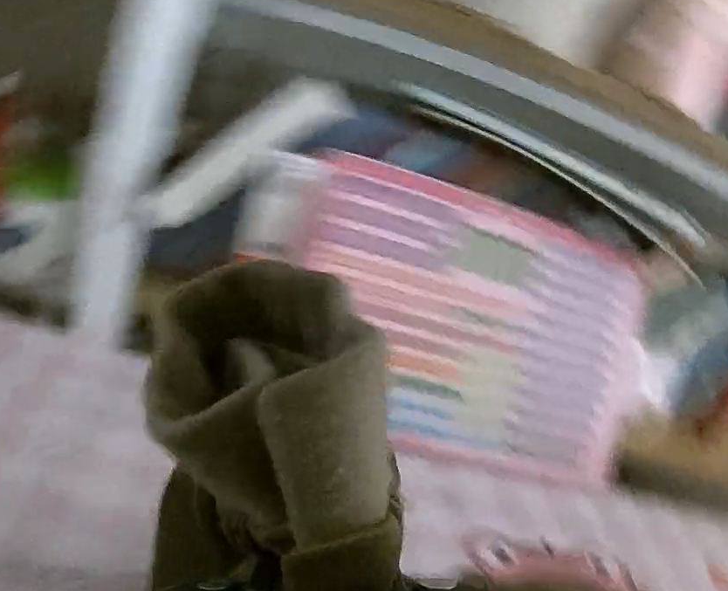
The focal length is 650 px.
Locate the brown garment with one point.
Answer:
[275, 408]

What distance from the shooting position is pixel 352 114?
0.547 metres

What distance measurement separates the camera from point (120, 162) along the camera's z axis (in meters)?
0.460

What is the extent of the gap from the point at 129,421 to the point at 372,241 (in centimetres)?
22.3

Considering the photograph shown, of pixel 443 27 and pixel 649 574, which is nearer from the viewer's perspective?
pixel 649 574

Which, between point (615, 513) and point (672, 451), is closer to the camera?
point (615, 513)

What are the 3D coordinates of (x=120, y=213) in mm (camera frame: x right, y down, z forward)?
(-183, -67, 473)

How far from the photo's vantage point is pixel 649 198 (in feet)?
1.671

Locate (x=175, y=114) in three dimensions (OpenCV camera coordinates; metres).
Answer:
(-0.141, -0.141, 0.474)

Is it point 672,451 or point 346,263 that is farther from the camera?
point 672,451

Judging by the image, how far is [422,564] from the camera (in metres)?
0.362

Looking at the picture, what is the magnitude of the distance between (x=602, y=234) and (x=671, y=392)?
20.0 cm

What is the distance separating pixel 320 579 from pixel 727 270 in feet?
2.241

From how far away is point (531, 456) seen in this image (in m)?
0.517

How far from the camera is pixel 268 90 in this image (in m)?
0.469

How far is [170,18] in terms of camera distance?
43.0cm

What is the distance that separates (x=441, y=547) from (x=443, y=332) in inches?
6.99

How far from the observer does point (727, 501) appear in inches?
24.05
